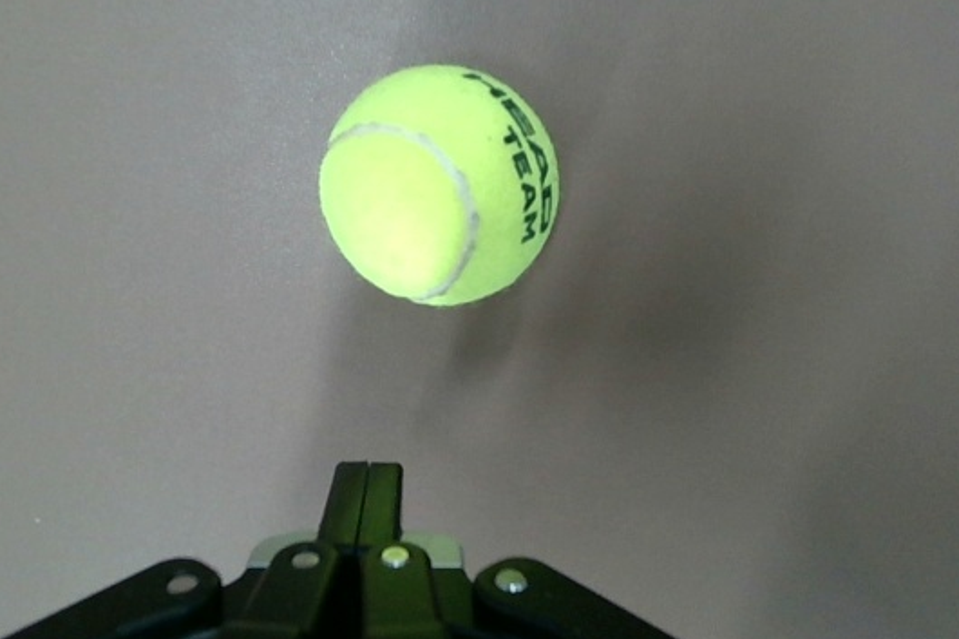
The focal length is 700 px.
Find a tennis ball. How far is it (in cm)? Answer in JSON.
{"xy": [438, 167], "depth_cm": 17.5}
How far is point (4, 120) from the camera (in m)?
0.232
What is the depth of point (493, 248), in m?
0.184
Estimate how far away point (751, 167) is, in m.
0.220
